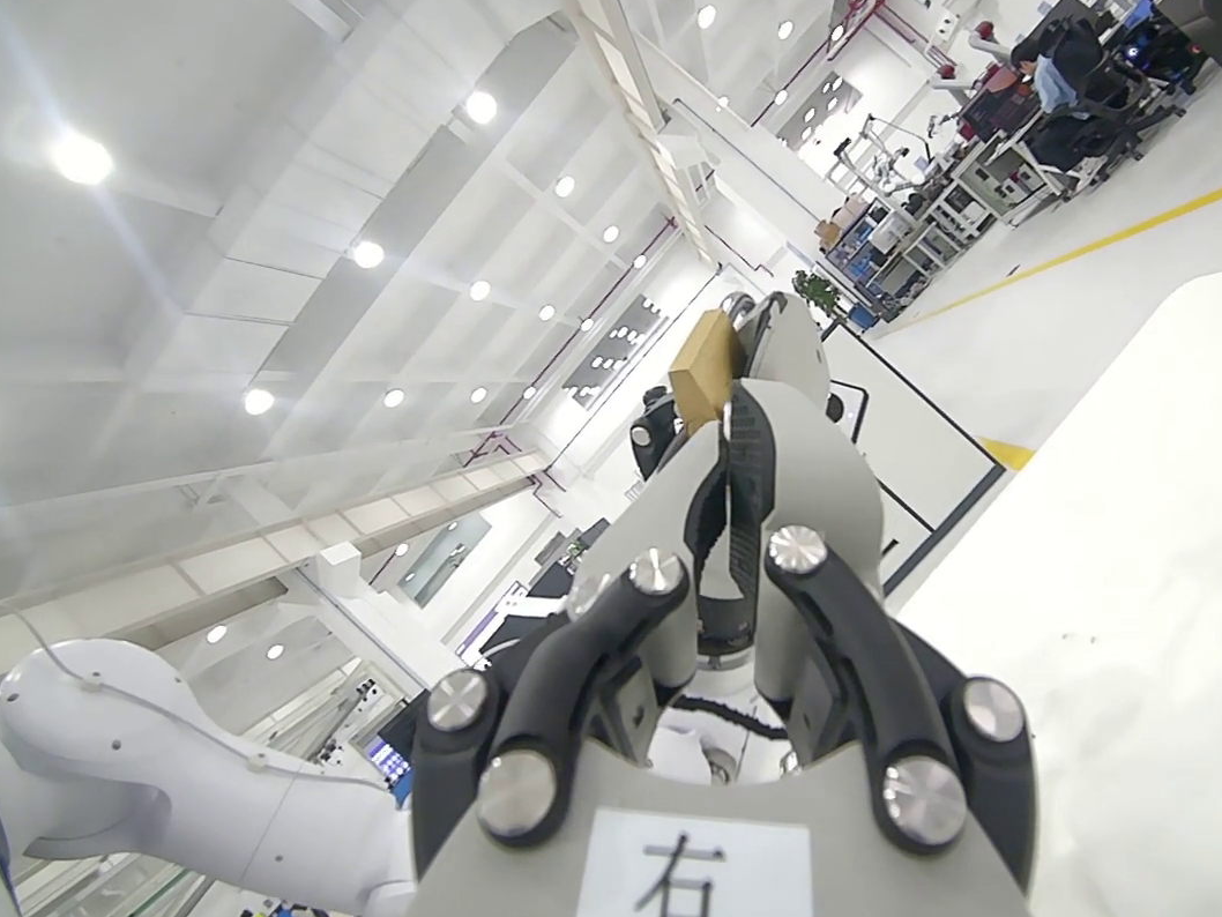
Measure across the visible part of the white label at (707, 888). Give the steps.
Actual size ≈ 2.6 cm
Edge pixels: (583, 877), (812, 898)
Apparent size = √((812 − 583)² + (898 − 877)²) = 230 px
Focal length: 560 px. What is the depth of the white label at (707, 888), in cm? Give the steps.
Depth = focal length × actual size / apparent size = 560 × 2.6 / 230 = 6.3 cm
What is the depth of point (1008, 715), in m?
0.08
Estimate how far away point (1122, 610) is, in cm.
32.4
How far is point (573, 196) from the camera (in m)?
6.07
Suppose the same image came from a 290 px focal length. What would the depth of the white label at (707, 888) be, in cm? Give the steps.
Depth = focal length × actual size / apparent size = 290 × 2.6 / 230 = 3.3 cm
